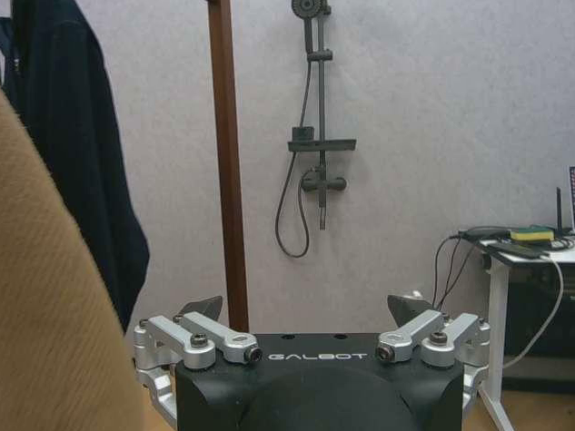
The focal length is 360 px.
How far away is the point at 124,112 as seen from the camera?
1685mm

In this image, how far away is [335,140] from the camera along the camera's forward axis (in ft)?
4.739

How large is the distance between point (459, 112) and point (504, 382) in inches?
47.61

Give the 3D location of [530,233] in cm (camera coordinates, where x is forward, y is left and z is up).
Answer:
(117.8, -81.2, -6.1)

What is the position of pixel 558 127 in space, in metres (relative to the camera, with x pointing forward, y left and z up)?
(1.417, -1.083, 0.353)

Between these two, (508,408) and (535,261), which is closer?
(535,261)

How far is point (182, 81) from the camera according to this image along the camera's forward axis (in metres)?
1.625

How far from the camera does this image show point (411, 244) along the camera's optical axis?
1.568 m

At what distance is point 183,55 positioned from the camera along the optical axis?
160.8cm

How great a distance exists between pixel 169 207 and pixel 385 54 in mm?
1183

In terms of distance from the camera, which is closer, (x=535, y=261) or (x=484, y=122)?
(x=535, y=261)

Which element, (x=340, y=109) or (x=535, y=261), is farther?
(x=340, y=109)

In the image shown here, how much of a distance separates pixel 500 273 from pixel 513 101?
70.3cm

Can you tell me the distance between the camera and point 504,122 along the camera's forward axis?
1445 mm

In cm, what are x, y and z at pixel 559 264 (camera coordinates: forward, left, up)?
(99.2, -76.5, -13.8)

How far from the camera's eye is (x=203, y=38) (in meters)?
1.549

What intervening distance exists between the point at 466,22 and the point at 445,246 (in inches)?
35.96

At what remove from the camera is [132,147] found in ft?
5.596

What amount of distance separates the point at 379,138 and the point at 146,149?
107.4 centimetres

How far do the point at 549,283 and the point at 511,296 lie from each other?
0.254 m

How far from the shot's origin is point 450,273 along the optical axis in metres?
1.549
